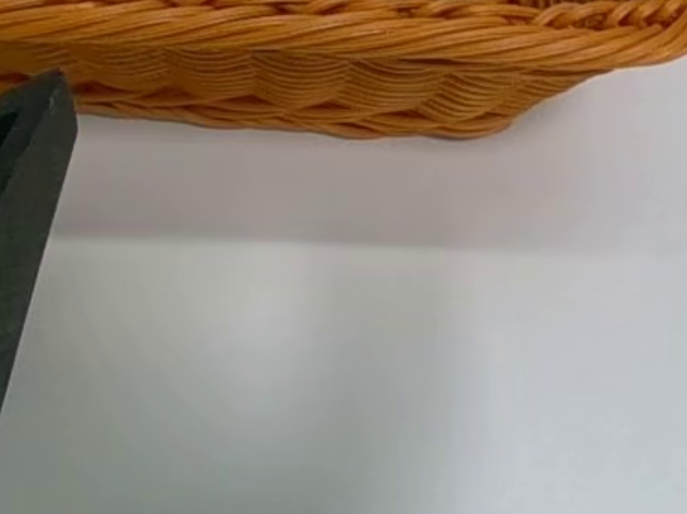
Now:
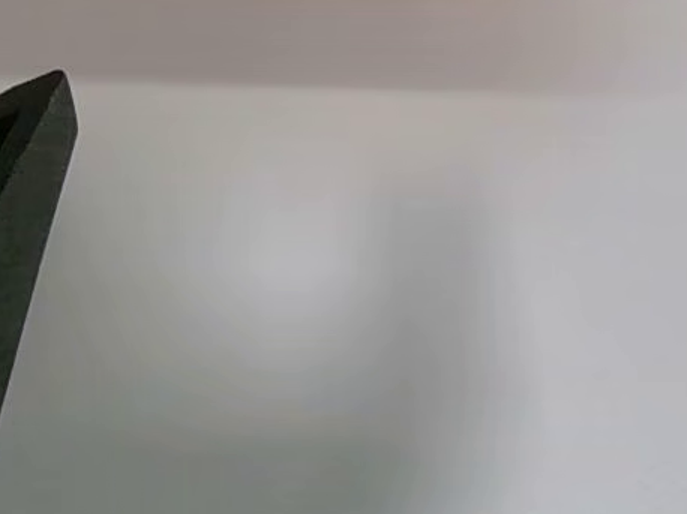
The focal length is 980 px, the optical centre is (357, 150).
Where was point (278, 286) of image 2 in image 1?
[308, 439]
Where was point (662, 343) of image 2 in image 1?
[668, 498]
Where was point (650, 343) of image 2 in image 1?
[657, 498]
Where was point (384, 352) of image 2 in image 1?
[407, 505]
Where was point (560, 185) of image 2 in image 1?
[571, 340]
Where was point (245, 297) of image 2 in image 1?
[278, 449]
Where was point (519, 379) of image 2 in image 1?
out of view
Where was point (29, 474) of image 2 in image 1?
out of view
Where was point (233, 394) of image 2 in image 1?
out of view
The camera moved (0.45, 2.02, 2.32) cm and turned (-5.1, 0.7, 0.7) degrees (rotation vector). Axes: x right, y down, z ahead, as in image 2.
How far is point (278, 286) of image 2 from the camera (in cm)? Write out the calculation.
In image 1: (308, 439)
Lens distortion: small
With the camera's turn undone = (308, 439) rotated by (5.1, -0.7, -0.7) degrees = (300, 347)
Disparity in y = 347 − 286 = 61 px
Pixels from centre = 347 − 150 = 197 px
Depth = (focal length × move down − pixels from centre × move ahead) / disparity = (980 × 2.02 − 197 × 2.32) / 61 = (1979.6 − 457.04) / 61 = 1522.56 / 61 = 25.0 cm
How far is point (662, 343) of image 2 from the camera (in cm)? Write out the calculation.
In image 1: (668, 498)
Lens distortion: small
With the camera's turn undone = (668, 498) rotated by (5.1, -0.7, -0.7) degrees = (650, 398)
Disparity in y = 398 − 343 = 55 px
Pixels from centre = 398 − 150 = 248 px
Depth = (focal length × move down − pixels from centre × move ahead) / disparity = (980 × 2.02 − 248 × 2.32) / 55 = (1979.6 − 575.36) / 55 = 1404.24 / 55 = 25.5 cm
